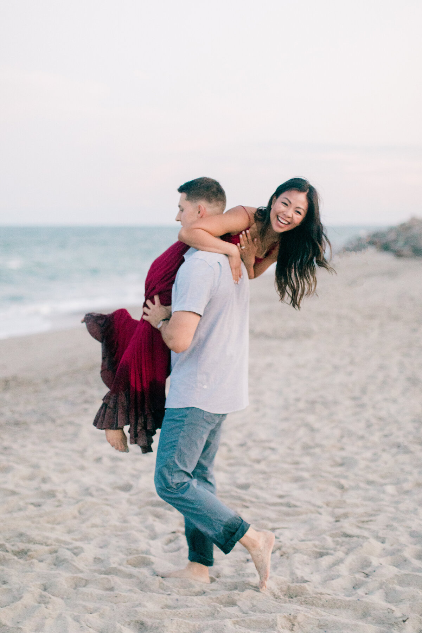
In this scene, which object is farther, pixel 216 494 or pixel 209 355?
pixel 216 494

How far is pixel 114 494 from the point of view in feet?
12.2

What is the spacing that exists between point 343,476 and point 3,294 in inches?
658

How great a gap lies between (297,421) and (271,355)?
115 inches

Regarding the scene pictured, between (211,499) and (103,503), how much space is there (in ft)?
5.46

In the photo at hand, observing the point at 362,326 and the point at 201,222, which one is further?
the point at 362,326

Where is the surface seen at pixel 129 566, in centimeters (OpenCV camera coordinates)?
(-44, 137, 276)

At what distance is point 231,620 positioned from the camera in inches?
85.8

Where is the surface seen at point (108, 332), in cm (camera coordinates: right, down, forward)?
(-49, 8, 241)

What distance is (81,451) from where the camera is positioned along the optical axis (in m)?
4.59

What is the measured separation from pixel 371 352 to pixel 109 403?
6408 mm

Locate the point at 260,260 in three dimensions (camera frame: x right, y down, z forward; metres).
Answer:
(0.24, -0.28, 2.49)

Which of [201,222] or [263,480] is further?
[263,480]

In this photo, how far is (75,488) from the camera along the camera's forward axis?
3.80m

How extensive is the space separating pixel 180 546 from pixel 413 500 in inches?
63.3

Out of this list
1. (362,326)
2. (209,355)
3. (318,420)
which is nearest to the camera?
(209,355)

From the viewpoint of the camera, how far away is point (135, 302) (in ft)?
54.6

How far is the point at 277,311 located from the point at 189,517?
10.5 meters

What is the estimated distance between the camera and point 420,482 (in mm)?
3711

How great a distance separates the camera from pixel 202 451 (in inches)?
92.6

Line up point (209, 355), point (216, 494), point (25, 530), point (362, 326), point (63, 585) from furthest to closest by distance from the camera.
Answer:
point (362, 326) → point (216, 494) → point (25, 530) → point (63, 585) → point (209, 355)

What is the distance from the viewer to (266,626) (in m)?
2.14

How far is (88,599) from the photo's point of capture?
241 centimetres
